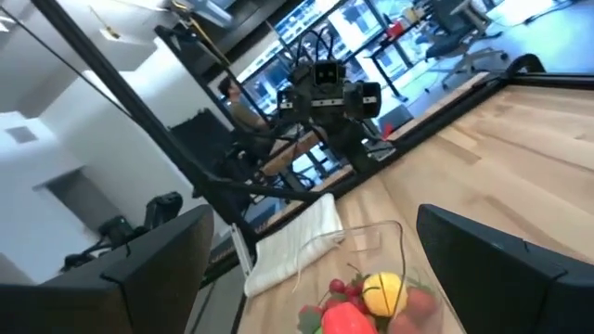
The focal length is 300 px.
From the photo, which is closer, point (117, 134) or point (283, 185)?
point (283, 185)

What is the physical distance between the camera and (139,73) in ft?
13.185

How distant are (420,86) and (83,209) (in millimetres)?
4732

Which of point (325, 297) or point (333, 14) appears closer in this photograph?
point (325, 297)

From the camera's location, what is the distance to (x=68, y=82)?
12.633 feet

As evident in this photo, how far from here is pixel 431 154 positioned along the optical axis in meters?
0.646

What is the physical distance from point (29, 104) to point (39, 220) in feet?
4.979

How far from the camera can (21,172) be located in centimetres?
352.7

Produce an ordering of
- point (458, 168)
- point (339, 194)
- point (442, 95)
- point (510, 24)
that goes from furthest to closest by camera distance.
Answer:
point (510, 24) > point (442, 95) > point (339, 194) > point (458, 168)

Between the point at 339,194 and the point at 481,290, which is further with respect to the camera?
the point at 339,194

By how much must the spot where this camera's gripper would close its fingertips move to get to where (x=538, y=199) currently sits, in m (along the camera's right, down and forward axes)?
(0.292, 0.025, 0.263)

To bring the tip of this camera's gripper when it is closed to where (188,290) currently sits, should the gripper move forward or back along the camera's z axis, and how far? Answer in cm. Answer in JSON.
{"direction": "back", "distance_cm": 2.3}

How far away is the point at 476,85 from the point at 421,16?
3.648 meters

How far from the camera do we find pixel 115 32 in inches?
120.25

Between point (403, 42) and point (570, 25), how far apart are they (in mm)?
1670

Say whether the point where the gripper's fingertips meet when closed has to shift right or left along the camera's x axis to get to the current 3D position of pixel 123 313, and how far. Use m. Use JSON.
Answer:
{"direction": "left", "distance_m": 0.044}

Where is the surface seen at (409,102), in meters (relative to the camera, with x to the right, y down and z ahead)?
(1.466, -0.805, 3.882)

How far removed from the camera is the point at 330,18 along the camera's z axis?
4155 mm

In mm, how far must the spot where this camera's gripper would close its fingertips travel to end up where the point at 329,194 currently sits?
614

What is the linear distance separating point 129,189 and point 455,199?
4.393m

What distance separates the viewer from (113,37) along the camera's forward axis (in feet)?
10.116

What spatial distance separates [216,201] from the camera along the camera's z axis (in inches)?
31.04

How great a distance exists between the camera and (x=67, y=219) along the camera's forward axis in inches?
143.54

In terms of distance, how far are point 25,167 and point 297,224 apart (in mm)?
4340

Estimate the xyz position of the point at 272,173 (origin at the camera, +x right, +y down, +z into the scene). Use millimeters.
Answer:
(-145, 49, 1874)

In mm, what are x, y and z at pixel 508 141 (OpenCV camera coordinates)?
(360, -40, 508)

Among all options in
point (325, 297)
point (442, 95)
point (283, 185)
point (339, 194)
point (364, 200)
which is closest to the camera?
point (325, 297)
